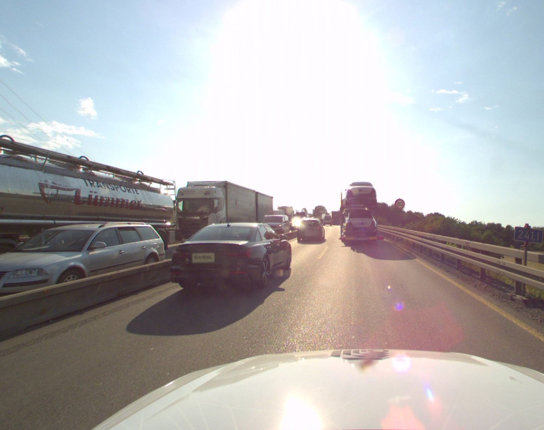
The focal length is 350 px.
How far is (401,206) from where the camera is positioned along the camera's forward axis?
23656mm

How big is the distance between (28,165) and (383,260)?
11164 millimetres

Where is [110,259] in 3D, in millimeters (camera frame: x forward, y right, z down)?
(8909, -3384, 970)

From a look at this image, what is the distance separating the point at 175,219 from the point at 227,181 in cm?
625

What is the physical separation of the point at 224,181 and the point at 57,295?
725 inches

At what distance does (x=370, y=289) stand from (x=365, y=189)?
12.9 metres

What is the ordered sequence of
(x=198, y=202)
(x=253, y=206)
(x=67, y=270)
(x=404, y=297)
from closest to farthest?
1. (x=404, y=297)
2. (x=67, y=270)
3. (x=198, y=202)
4. (x=253, y=206)

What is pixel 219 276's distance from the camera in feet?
22.0

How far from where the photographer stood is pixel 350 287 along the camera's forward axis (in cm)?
766

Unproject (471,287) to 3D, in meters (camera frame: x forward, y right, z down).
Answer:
(6.86, 4.29, 1.56)

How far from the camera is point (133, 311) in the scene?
21.8 feet

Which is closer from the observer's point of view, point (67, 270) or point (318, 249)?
point (67, 270)

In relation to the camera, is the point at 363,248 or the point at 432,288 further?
the point at 363,248

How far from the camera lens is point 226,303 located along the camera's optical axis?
6745 millimetres

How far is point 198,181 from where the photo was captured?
983 inches

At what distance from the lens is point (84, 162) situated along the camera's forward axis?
13.1 metres

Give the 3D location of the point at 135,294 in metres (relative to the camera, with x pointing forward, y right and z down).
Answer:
(8.17, -2.65, 1.62)

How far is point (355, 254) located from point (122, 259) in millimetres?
8820

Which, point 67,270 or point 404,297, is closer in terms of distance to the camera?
point 404,297

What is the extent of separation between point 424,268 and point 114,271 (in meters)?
8.12

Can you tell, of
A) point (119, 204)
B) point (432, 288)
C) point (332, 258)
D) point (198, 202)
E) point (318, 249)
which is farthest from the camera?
point (198, 202)

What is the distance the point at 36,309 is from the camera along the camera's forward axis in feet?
20.5

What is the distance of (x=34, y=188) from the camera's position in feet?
37.6
